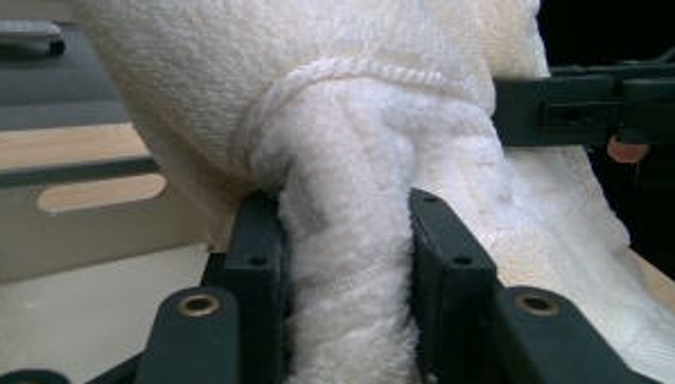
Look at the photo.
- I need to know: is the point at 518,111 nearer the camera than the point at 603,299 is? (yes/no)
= no
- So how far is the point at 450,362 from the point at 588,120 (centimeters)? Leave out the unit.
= 12.6
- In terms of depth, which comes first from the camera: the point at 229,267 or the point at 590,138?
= point at 229,267
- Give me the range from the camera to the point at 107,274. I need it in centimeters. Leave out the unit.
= 34.2
